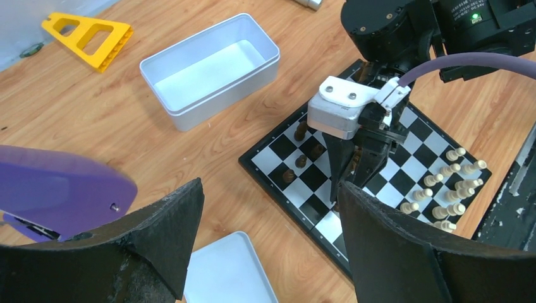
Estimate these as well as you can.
Fingertips: closer than 20 centimeters to the board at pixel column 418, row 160?
No
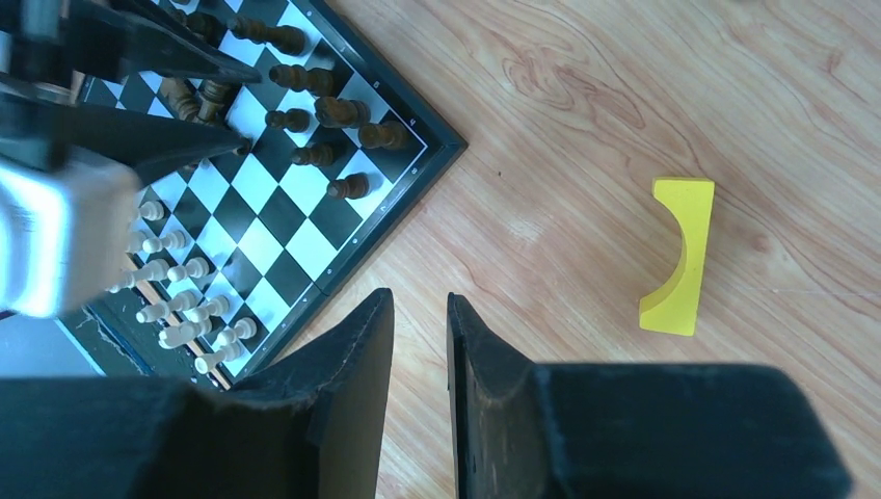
Fingertips: closer than 27 centimeters to the board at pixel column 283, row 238?
Yes
